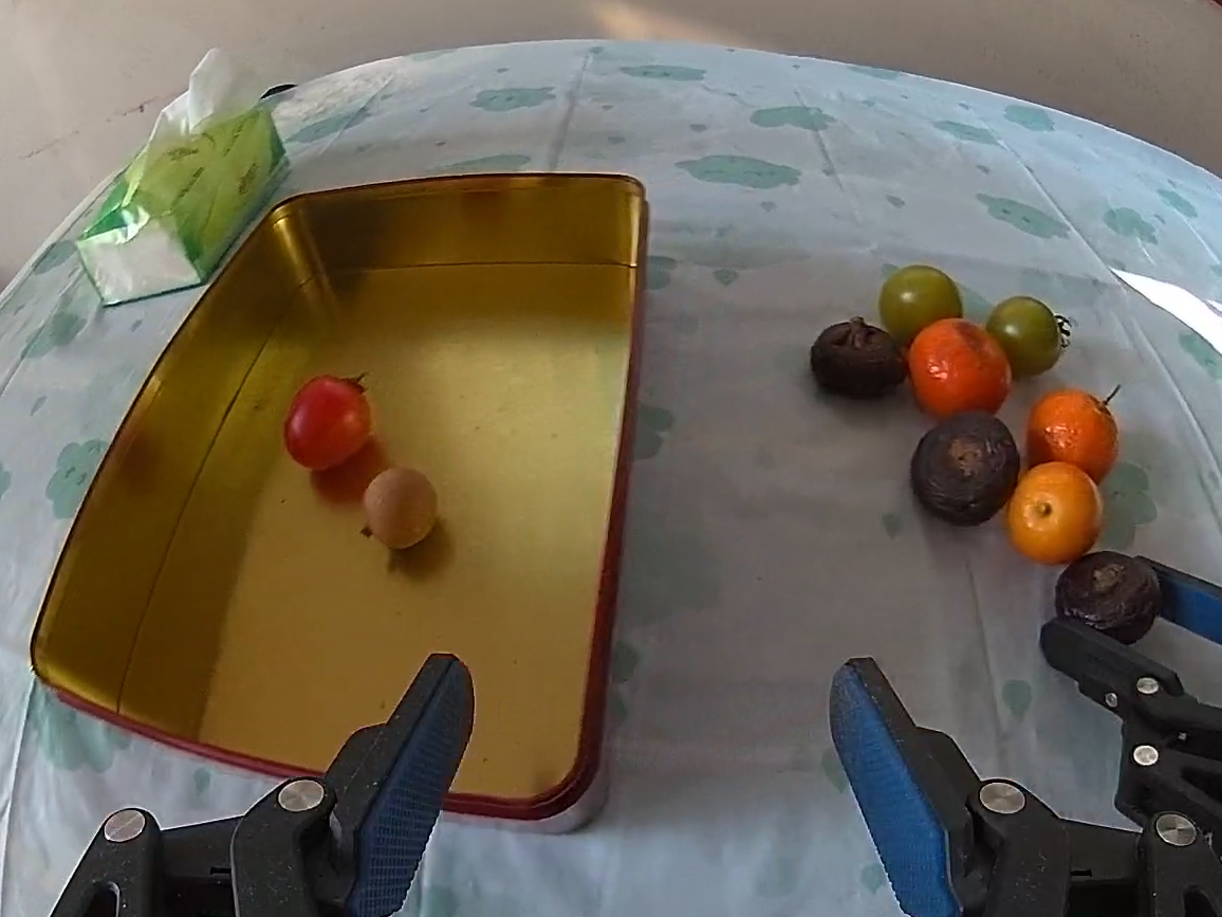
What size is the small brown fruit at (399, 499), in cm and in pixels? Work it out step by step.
Real size ≈ 2.7 cm
Endpoints: (398, 465), (403, 552)
Size in pixels = √((403 − 398)² + (552 − 465)²) = 87 px
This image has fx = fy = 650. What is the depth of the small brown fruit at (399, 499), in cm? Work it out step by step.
Distance from the camera = focal length × real size / size in pixels = 650 × 2.7 / 87 = 20.2 cm
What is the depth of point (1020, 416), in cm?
24.3
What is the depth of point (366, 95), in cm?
43.9
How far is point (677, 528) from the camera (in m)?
0.21
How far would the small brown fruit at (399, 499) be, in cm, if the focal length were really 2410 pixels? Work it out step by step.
Distance from the camera = focal length × real size / size in pixels = 2410 × 2.7 / 87 = 74.8 cm
